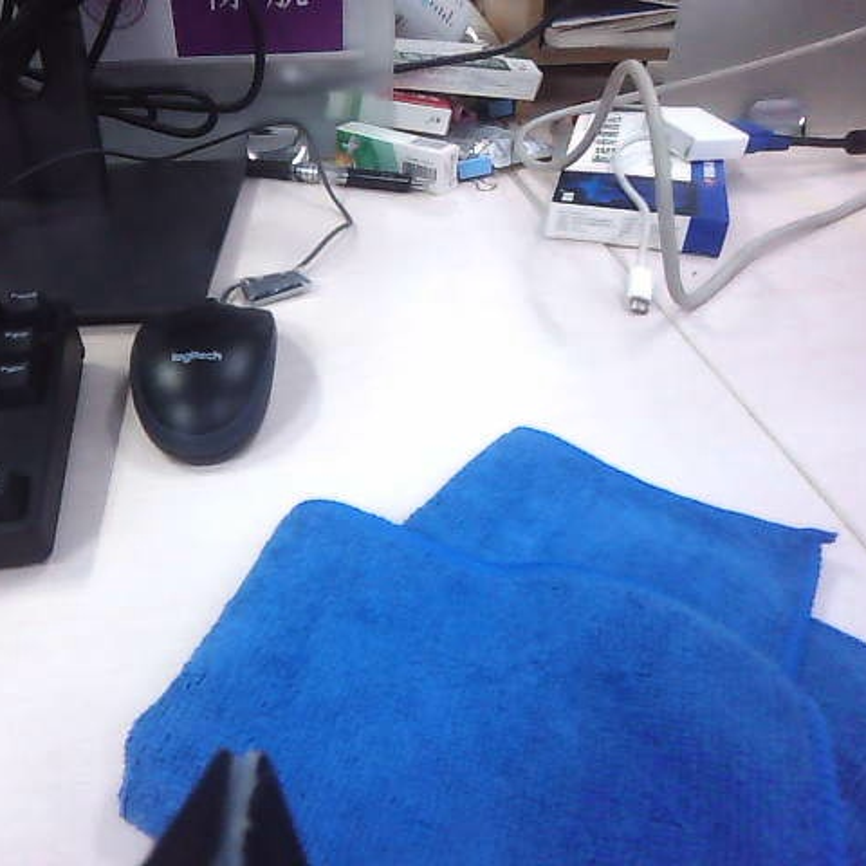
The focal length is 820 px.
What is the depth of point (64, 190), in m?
0.525
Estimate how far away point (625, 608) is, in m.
0.231
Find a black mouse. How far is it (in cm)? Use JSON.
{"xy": [201, 359], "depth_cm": 32.9}
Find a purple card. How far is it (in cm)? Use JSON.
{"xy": [221, 36], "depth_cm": 54.2}
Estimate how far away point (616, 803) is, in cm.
19.6
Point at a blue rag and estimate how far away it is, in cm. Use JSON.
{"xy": [453, 708], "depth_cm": 21.7}
